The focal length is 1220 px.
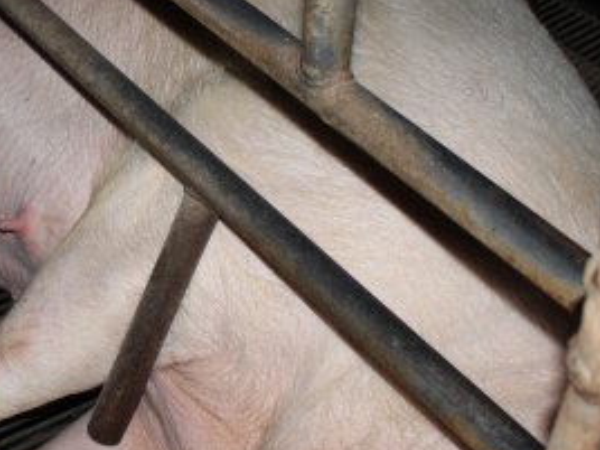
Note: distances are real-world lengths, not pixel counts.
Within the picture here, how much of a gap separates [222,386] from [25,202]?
53 cm

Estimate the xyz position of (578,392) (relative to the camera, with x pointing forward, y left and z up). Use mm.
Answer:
(778, -167, -101)

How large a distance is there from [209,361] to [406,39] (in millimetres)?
550

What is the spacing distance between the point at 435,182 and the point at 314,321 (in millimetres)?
625

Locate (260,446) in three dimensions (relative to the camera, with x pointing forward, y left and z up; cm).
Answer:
(169, 6, -30)

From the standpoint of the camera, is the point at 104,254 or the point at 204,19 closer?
the point at 204,19

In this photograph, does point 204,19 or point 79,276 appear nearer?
point 204,19

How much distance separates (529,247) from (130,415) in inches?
36.3

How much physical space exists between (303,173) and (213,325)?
0.80 feet

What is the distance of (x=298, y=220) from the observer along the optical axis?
5.45 ft

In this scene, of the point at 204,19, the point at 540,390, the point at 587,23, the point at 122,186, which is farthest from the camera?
the point at 587,23

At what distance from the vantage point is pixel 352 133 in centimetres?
111

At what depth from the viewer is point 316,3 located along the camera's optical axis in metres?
1.05

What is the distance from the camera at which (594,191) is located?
1719mm

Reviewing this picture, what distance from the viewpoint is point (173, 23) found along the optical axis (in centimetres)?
193

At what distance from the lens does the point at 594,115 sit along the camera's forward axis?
6.19 feet

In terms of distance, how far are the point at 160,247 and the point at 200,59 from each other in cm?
32

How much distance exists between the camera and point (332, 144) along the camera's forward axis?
1656mm

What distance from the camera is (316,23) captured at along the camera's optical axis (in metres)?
1.06

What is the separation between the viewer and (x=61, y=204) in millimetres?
1982

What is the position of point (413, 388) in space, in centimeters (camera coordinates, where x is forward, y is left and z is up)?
(113, -10, -14)

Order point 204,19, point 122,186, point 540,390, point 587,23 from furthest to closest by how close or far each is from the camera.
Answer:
point 587,23 > point 122,186 > point 540,390 > point 204,19

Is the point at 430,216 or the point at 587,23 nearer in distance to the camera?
the point at 430,216
